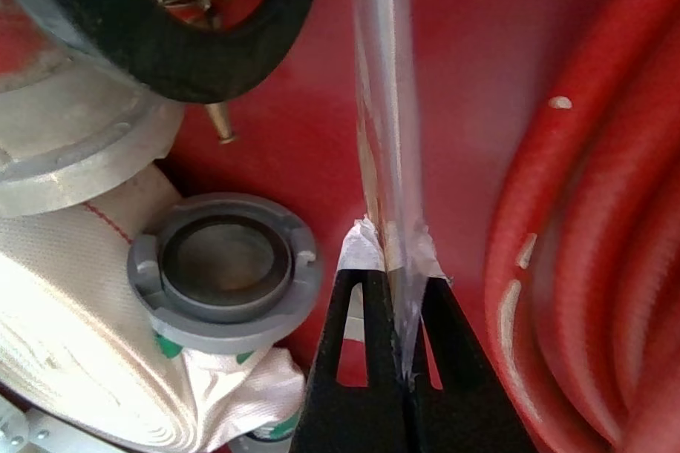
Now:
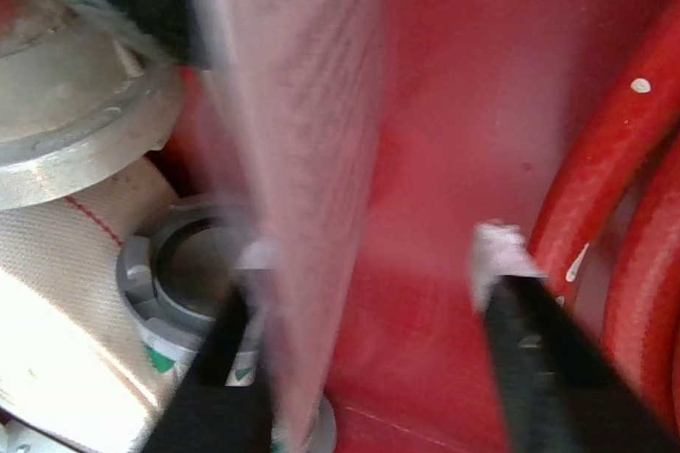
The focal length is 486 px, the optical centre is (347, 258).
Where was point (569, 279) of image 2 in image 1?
[523, 266]
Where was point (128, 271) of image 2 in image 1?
[138, 266]
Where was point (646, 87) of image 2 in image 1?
[568, 104]
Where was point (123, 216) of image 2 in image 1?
[132, 216]
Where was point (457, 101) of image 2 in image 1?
[429, 108]
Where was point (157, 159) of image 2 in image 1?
[162, 165]
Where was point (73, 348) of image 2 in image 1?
[89, 337]
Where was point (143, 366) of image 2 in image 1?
[153, 352]
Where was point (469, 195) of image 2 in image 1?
[445, 192]
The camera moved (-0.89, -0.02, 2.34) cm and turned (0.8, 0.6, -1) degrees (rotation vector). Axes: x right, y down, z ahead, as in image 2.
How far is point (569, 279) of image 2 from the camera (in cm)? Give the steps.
In image 1: (523, 266)
Lens distortion: small
Without the rotation = (523, 266) rotated by (-0.8, -0.6, 1) degrees = (517, 276)
Parallax in x = 517 - 569 = -52 px
Pixels from centre = 517 - 347 = 170 px
Depth = (focal length * move right - pixels from centre * move ahead) / parallax = (486 * (-0.89) - 170 * 2.34) / (-52) = (-432.54 - 397.8) / (-52) = -830.34 / (-52) = 16.0 cm
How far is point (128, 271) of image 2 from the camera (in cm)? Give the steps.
In image 1: (138, 266)
Lens distortion: small
Without the rotation = (138, 266) rotated by (-0.8, -0.6, 1) degrees = (132, 269)
Parallax in x = 132 - 128 = 4 px, too small to triangulate
Estimated depth: about 22.7 cm
